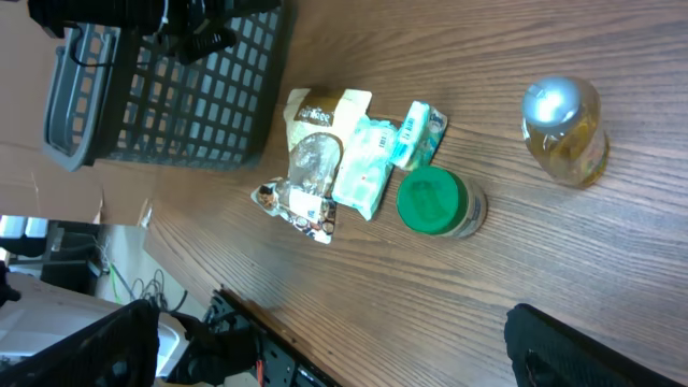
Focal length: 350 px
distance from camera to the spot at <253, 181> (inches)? 25.8 in
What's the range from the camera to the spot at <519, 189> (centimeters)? 35.8 cm
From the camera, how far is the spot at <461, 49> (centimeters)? 42.1 cm
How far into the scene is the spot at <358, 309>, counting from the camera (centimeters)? 46.5 cm
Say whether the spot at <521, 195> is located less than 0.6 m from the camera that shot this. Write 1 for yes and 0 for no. 1
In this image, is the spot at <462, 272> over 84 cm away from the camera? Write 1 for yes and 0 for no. 0
